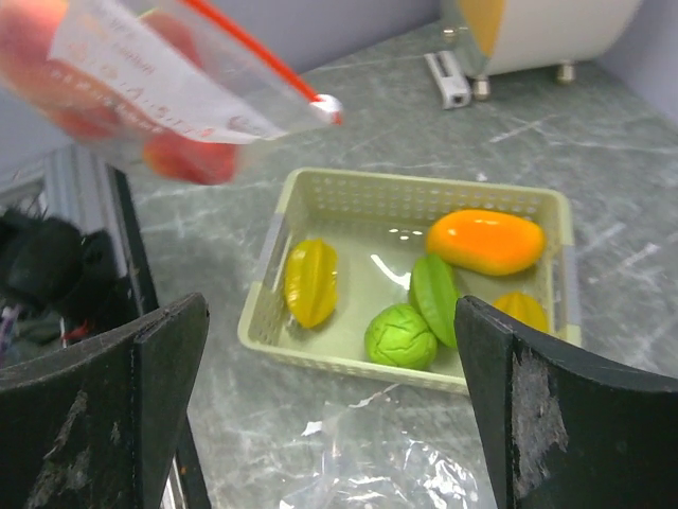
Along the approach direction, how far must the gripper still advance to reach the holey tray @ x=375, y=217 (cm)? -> about 27.5 centimeters
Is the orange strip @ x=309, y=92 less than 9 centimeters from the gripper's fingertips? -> no
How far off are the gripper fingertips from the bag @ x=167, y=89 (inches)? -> about 7.1 inches
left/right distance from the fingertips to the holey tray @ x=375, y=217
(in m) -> right by 0.037 meters
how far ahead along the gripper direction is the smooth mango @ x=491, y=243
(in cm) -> about 20.1 centimeters
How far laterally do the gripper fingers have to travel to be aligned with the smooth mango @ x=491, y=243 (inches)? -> right by 6.0 inches
